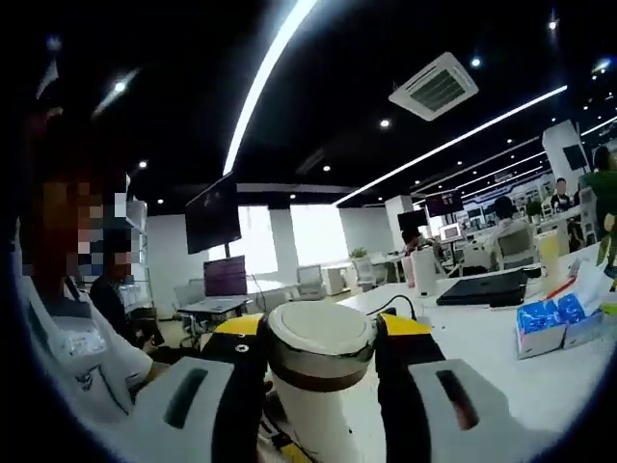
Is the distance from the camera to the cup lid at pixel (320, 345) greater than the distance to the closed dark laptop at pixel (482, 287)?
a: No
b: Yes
a
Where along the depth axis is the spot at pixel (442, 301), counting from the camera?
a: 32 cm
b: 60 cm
b
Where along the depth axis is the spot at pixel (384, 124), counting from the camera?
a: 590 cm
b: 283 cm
b
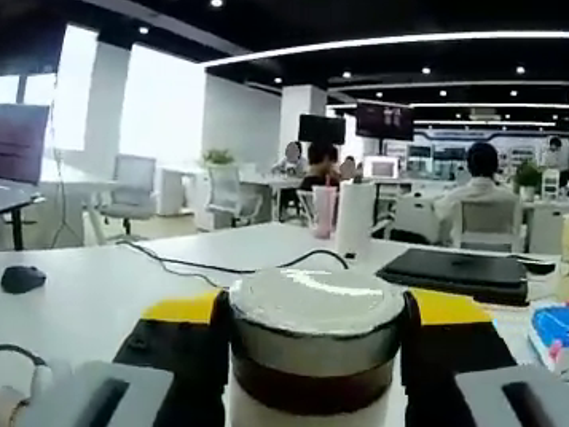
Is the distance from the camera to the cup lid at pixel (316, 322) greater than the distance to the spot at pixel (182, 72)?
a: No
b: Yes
a
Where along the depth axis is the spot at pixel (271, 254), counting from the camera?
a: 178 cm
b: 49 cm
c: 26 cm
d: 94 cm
d
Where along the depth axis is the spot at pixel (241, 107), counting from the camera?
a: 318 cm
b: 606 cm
b
